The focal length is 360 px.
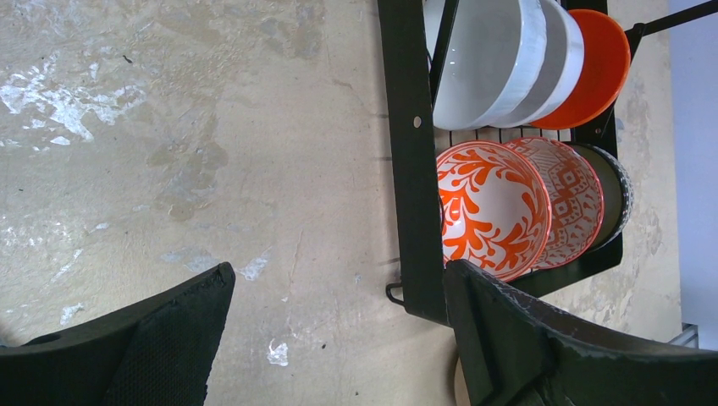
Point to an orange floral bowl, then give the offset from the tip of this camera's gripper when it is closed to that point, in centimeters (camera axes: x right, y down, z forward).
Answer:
(487, 207), offset (11.9, -2.4, 18.2)

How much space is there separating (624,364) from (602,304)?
1.883 ft

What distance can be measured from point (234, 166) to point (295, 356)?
15.0cm

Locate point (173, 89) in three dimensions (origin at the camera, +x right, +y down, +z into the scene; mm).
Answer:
(-125, -77, 236)

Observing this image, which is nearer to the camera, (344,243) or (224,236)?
(224,236)

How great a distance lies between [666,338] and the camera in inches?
25.27

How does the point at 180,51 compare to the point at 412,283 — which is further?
the point at 412,283

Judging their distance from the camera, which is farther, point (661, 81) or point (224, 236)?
point (661, 81)

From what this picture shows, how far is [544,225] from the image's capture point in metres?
0.260

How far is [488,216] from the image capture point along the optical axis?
329mm

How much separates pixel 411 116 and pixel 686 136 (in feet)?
2.257

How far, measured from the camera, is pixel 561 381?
0.238 ft

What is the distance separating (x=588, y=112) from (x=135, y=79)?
0.377 meters

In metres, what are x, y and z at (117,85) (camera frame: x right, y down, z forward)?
(-0.151, -0.074, 0.219)

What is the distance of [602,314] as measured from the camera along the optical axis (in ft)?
1.721

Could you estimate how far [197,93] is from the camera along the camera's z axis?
0.243 m

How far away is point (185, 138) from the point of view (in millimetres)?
239

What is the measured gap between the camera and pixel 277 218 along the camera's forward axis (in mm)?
272
